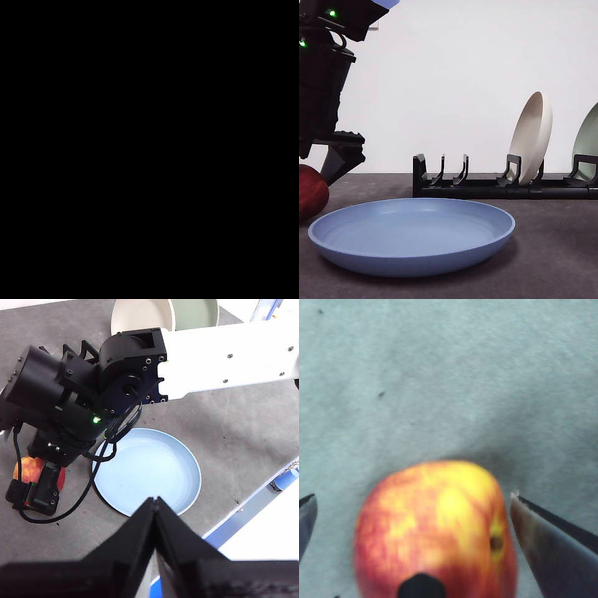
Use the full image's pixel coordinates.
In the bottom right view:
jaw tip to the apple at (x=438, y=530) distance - 4 cm
